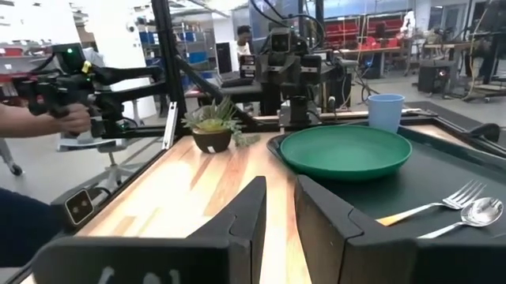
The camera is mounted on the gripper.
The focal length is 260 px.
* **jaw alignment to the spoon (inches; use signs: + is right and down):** +12.1, +6.3
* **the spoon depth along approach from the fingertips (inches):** 7.9
